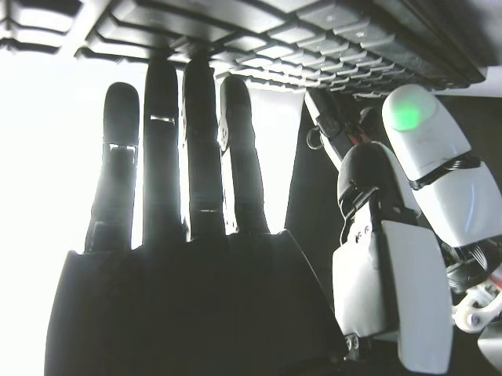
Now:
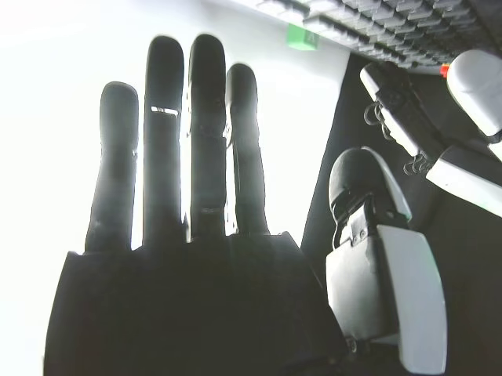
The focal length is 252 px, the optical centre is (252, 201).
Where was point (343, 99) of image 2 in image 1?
[304, 127]
